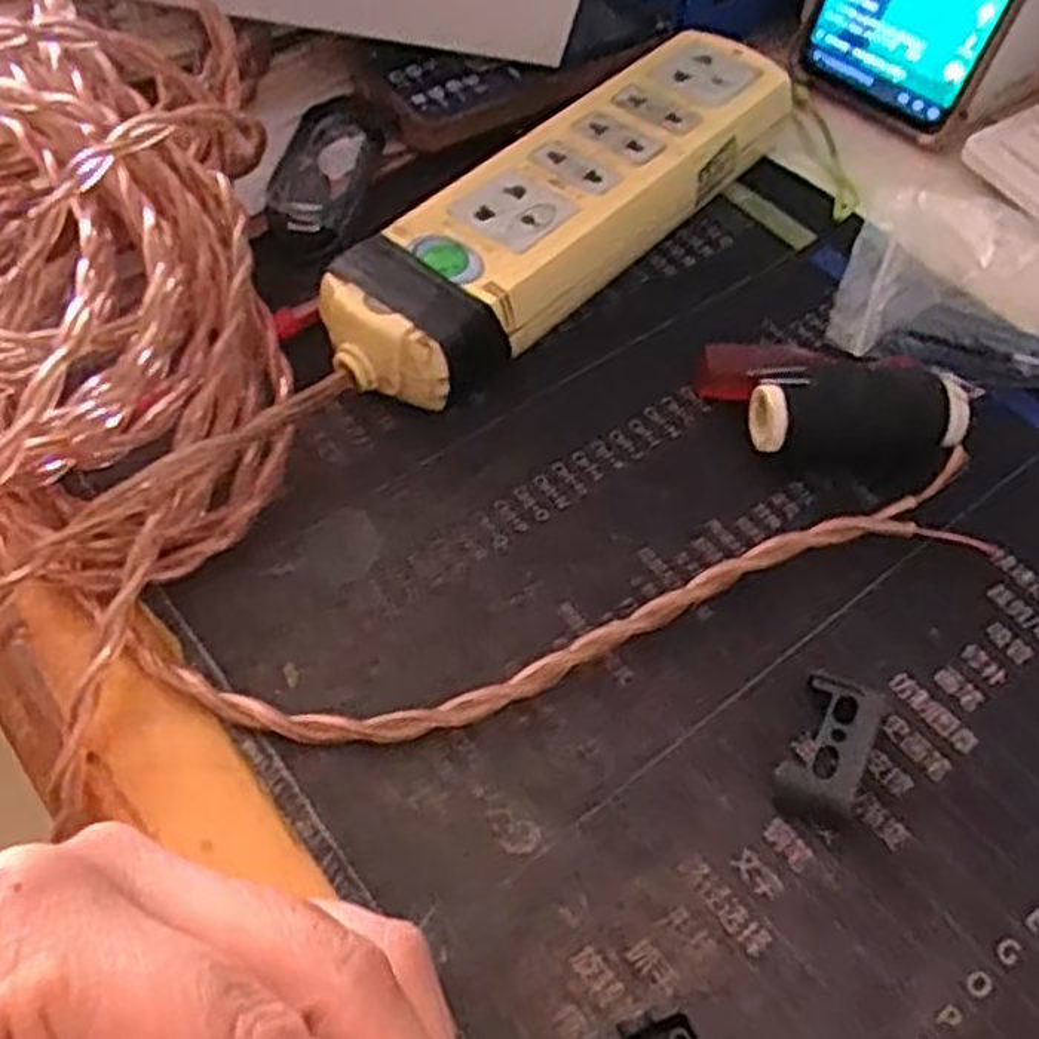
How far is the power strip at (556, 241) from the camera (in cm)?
36.2
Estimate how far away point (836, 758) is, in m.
0.25
